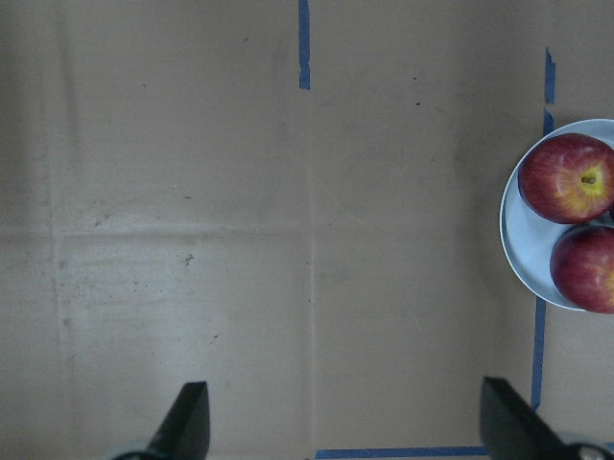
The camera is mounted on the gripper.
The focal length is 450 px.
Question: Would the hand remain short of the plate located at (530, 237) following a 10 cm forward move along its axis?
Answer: Yep.

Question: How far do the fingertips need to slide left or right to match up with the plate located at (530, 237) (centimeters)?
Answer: Right 20.0 cm.

